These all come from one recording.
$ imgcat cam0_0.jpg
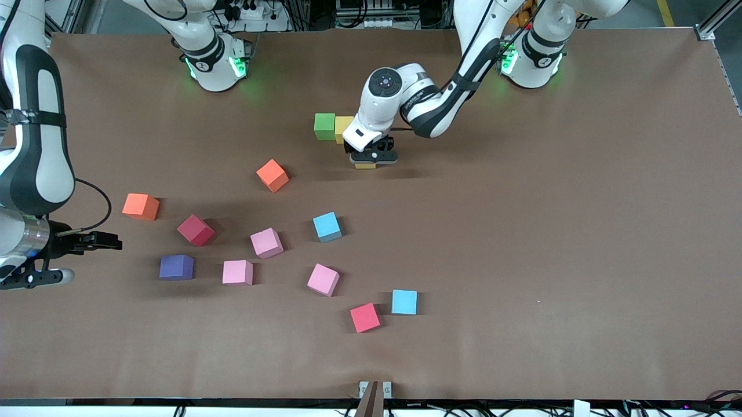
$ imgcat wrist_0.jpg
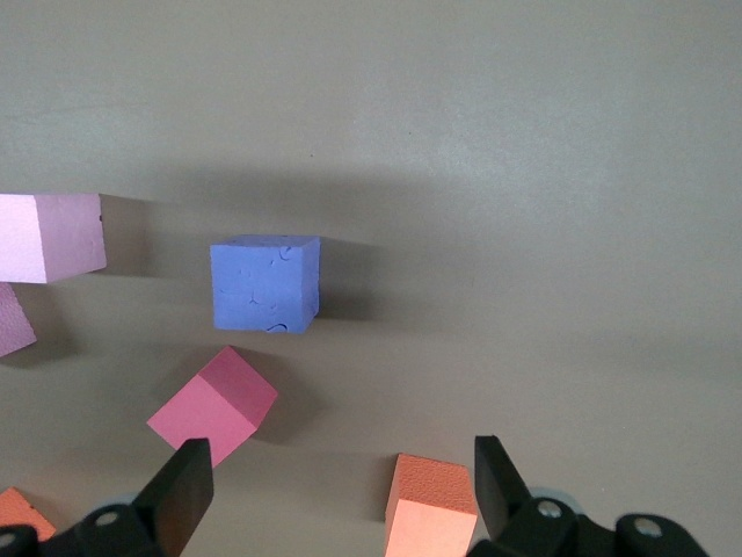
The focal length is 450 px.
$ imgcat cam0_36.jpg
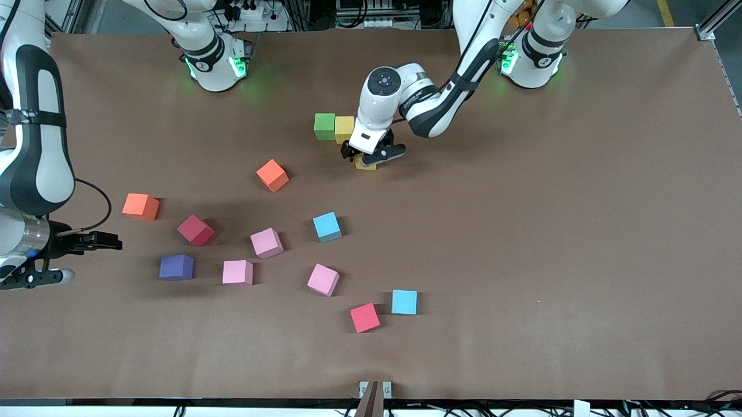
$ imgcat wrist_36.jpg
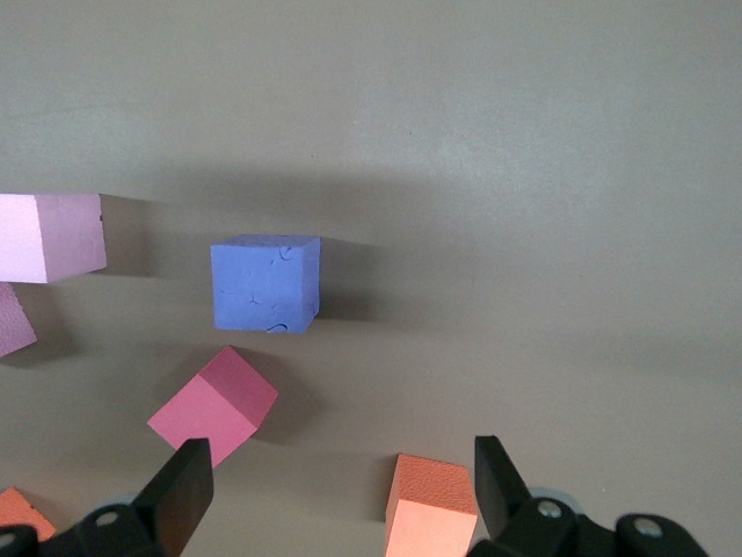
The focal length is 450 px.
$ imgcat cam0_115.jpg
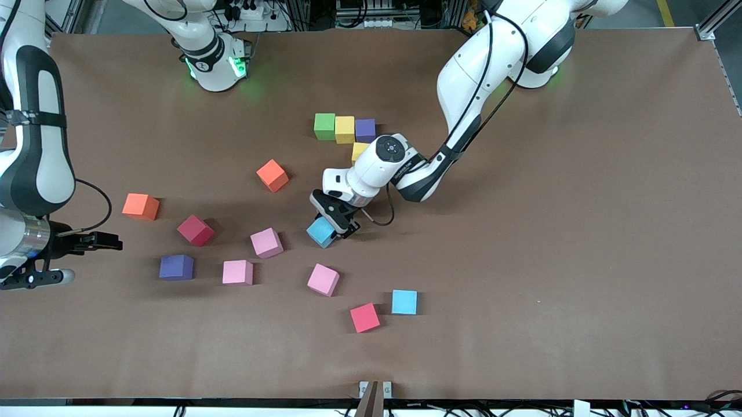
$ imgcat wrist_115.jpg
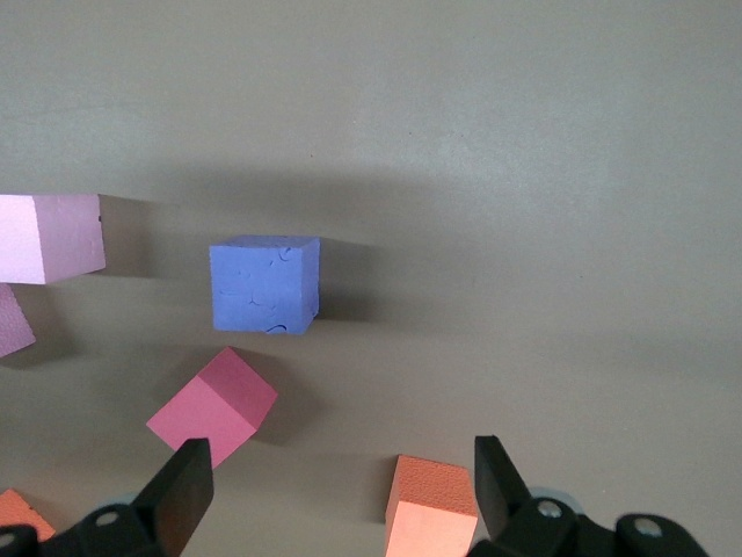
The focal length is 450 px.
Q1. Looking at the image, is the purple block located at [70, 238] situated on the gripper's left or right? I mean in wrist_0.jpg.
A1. left

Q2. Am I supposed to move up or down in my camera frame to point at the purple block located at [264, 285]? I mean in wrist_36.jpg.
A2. up

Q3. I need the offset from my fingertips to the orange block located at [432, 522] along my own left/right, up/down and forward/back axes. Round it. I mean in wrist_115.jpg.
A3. right by 2 inches, down by 5 inches, forward by 6 inches

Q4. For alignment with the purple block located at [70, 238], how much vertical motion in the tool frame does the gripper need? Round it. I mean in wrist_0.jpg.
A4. up by 3 inches

